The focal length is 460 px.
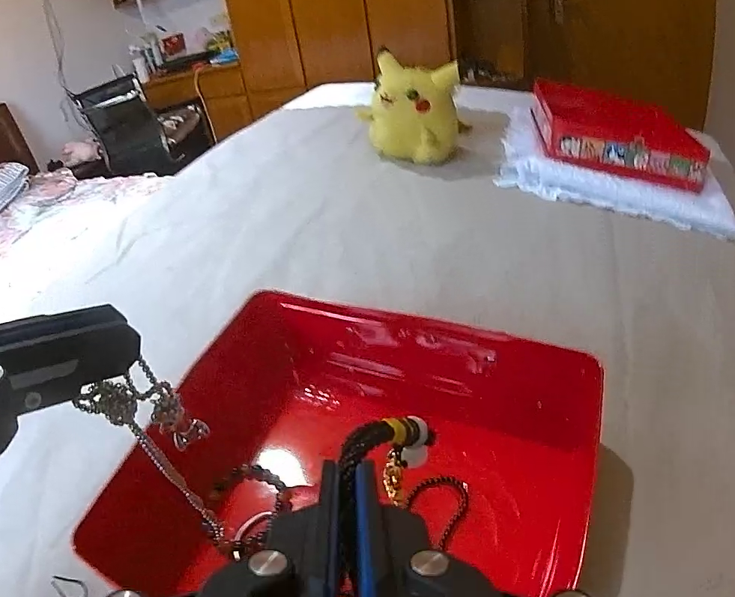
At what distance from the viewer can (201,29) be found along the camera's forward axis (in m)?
2.684

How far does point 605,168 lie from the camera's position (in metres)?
0.555

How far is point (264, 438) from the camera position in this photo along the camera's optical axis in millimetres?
318

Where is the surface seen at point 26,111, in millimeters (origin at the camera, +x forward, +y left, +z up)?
(2065, 2020, 1232)

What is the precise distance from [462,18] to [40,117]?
2463 millimetres

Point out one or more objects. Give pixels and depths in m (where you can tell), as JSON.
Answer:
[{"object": "silver chain", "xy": [165, 412]}, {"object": "red tray", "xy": [495, 382], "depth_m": 0.299}, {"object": "gold pendant", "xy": [394, 476]}]

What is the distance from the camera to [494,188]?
22.68 inches

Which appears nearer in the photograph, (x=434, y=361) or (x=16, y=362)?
(x=16, y=362)

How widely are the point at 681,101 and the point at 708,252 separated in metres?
2.269

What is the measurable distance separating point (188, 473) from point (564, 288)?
0.361 m

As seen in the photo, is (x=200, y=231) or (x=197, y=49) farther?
(x=197, y=49)

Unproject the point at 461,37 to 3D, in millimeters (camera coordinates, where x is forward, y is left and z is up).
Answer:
(1943, -455, 1275)

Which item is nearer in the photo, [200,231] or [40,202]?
[200,231]

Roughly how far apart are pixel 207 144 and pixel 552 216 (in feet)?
7.902

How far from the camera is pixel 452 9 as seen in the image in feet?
5.529

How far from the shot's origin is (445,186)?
0.587m

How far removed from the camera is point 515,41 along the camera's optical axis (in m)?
1.923

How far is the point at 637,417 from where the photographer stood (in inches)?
11.53
